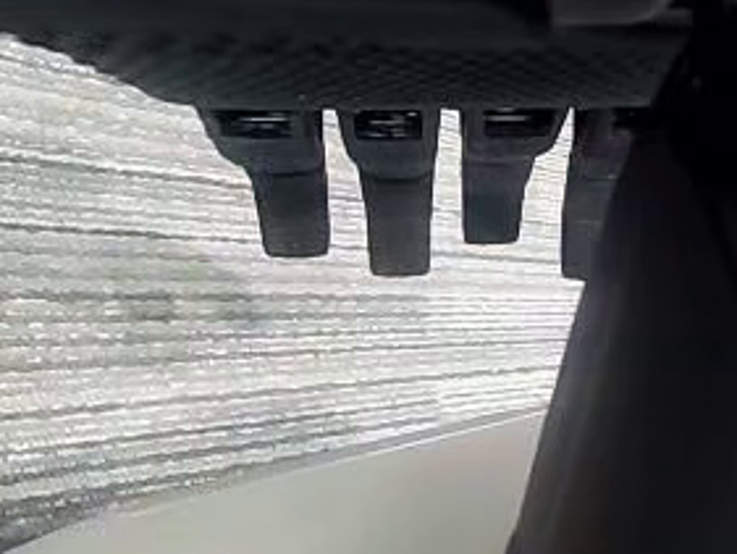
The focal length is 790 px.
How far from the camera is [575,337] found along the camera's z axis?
0.261 ft

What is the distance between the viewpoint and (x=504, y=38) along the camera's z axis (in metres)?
0.07

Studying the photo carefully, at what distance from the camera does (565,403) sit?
0.266 feet

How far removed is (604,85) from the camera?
76 millimetres

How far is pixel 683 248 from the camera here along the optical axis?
0.200 feet

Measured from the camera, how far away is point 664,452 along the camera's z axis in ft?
0.21

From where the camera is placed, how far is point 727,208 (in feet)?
0.19

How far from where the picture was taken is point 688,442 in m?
0.06

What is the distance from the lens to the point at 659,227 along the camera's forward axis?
64mm
